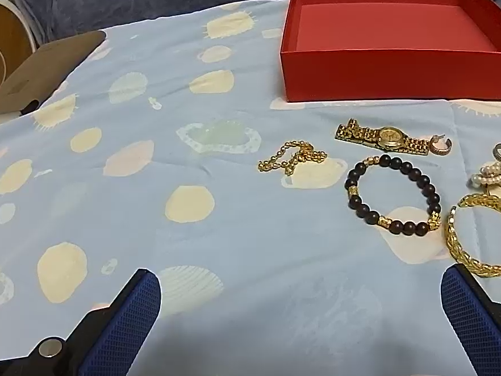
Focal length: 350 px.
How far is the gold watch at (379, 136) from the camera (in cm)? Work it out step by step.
Actual size ~ 8.7 cm
Edge pixels: (337, 129), (449, 149)
Size in the image = sqrt((449 - 337)**2 + (149 - 129)**2) = 114 px
Depth = focal length * actual size / size in the image = 350 * 8.7 / 114 = 26.7 cm
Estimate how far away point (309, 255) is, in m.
0.20
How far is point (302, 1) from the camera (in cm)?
44.7
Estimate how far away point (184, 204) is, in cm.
22.9
